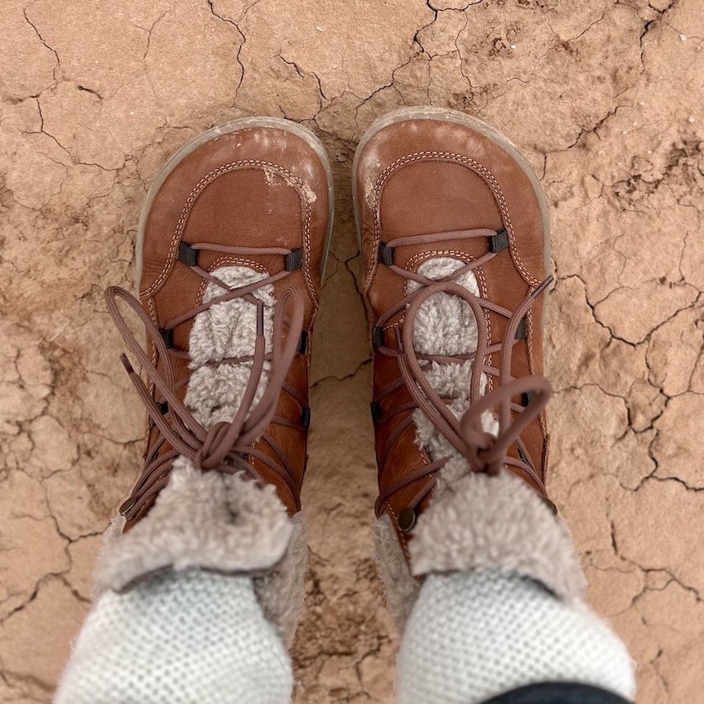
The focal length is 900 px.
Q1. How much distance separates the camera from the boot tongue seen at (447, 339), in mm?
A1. roughly 453 millimetres

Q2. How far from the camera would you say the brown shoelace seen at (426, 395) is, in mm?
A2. roughly 426 millimetres

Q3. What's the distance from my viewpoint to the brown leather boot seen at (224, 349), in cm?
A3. roughly 45.6 centimetres

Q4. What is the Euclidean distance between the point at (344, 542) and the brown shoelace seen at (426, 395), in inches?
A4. roughly 4.8 inches

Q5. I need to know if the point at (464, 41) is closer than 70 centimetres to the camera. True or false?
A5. true

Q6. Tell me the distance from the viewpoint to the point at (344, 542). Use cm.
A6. roughly 50.4 centimetres

